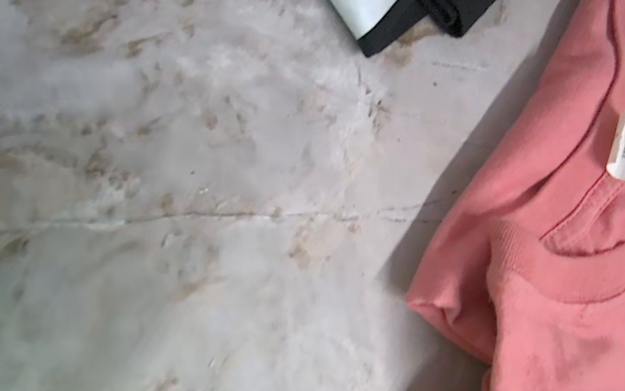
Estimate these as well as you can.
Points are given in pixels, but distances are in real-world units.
line length point x=215, y=97 to point x=123, y=113 - 3 cm
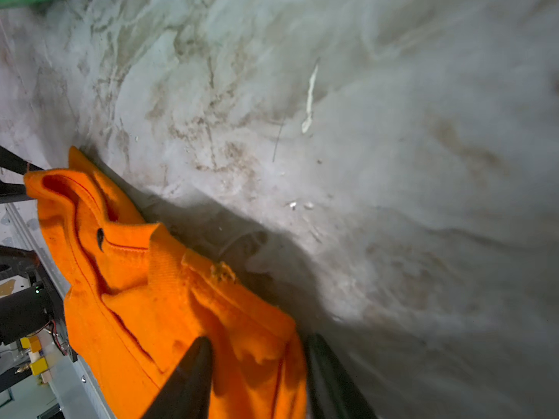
line length point x=27, y=233 to point x=111, y=293 - 40 cm
